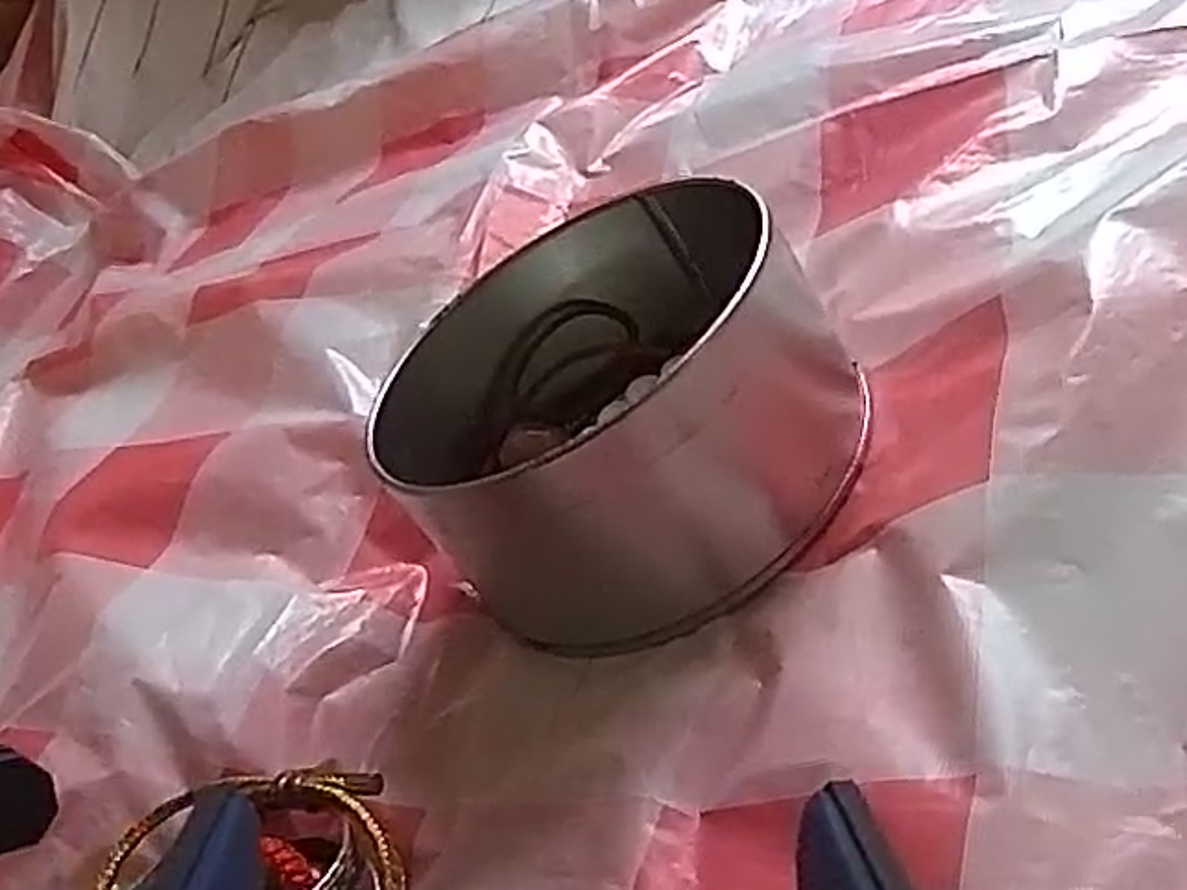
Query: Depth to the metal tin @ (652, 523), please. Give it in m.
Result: Its depth is about 0.206 metres.
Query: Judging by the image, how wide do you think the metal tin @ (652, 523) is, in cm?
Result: Something like 8.8 centimetres.
